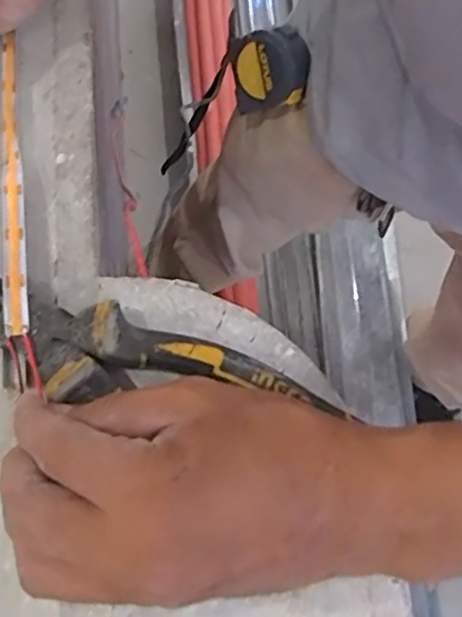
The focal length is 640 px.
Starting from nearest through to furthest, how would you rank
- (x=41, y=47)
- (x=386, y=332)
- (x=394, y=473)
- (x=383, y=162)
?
(x=394, y=473)
(x=41, y=47)
(x=383, y=162)
(x=386, y=332)

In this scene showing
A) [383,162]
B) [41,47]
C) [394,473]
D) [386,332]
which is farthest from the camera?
[386,332]

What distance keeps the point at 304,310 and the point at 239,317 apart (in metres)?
0.833

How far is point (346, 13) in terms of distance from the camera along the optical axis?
44.6 centimetres

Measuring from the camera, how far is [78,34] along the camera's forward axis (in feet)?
1.087

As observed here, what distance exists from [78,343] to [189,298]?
2.37 inches

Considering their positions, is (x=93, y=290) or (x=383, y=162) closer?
(x=93, y=290)

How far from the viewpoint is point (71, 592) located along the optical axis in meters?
0.218

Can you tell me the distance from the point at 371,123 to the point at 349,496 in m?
0.342

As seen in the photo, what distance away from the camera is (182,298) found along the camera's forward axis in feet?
0.987

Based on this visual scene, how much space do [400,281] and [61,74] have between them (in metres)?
0.899

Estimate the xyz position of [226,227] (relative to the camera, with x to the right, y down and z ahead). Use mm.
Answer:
(-6, -91, 712)

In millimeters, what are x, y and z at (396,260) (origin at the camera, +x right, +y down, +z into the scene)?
(285, -87, 1156)

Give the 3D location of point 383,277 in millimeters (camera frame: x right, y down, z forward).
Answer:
(256, -56, 1135)

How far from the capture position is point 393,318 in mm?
1112

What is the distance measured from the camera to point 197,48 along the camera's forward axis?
1.204 m

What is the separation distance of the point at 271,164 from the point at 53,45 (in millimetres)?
267

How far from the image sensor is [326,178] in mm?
550

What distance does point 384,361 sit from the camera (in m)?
1.076

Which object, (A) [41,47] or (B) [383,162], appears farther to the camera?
(B) [383,162]

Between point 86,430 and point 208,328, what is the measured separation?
9.7 centimetres

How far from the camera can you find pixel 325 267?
44.55 inches

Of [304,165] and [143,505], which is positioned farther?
[304,165]
